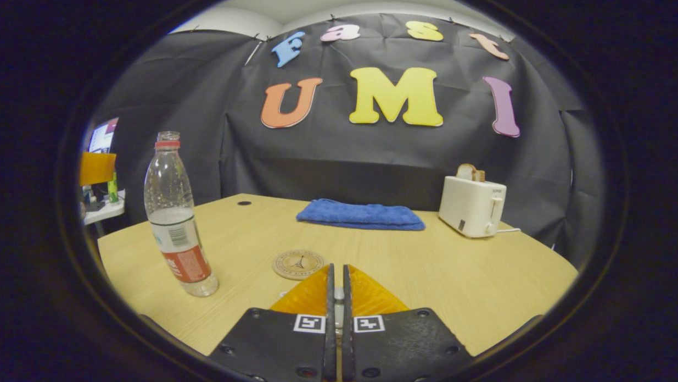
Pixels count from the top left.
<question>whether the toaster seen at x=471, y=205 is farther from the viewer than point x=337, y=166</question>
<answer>no</answer>
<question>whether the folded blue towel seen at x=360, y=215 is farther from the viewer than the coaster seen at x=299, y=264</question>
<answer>yes</answer>
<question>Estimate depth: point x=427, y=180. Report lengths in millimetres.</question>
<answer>597 mm</answer>
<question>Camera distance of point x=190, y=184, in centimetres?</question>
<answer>74.8 cm</answer>
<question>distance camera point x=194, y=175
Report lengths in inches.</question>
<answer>29.5 in</answer>
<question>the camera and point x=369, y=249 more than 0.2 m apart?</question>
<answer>yes</answer>
